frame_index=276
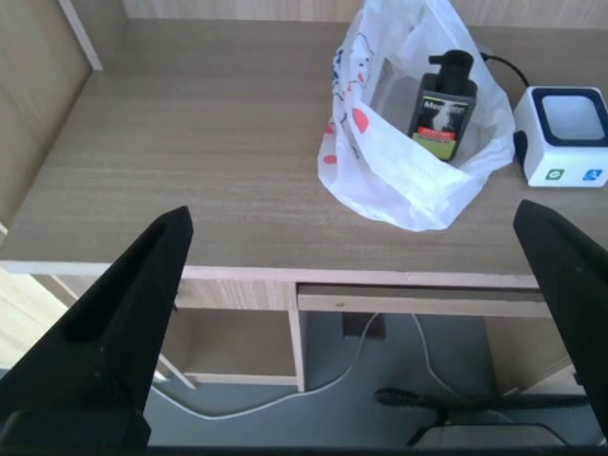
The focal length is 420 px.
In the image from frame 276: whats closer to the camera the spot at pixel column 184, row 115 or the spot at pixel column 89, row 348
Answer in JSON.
{"answer": "spot at pixel column 89, row 348"}
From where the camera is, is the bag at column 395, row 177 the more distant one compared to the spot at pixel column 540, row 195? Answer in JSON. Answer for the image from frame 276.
{"answer": false}
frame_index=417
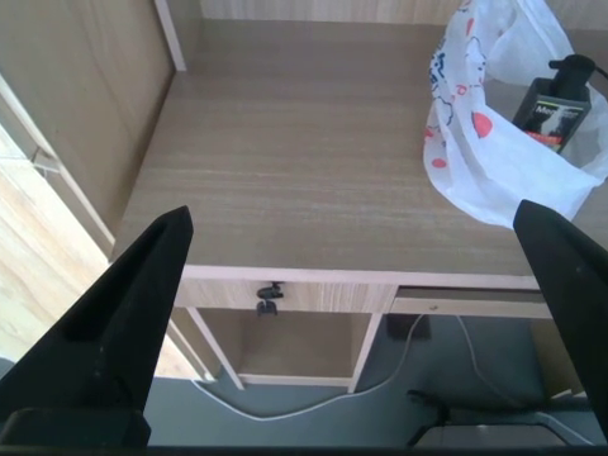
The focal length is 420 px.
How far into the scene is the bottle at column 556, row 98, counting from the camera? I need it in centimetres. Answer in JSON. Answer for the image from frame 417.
{"answer_cm": 43.8}
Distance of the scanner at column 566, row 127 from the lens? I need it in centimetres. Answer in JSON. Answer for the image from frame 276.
{"answer_cm": 47.5}
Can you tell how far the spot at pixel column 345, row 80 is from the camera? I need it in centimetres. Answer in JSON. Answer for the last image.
{"answer_cm": 60.4}
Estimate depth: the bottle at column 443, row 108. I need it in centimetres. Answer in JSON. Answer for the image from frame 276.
{"answer_cm": 45.5}
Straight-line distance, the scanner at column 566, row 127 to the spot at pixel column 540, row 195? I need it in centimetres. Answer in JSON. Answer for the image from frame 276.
{"answer_cm": 8.2}
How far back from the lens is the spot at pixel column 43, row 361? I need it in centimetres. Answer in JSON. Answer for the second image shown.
{"answer_cm": 7.5}
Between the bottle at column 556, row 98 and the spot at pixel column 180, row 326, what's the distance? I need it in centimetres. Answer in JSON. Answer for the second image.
{"answer_cm": 64.8}
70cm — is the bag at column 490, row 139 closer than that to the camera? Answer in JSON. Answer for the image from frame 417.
{"answer": true}
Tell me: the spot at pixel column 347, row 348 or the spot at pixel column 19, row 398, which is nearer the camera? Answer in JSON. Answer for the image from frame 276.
{"answer": "spot at pixel column 19, row 398"}
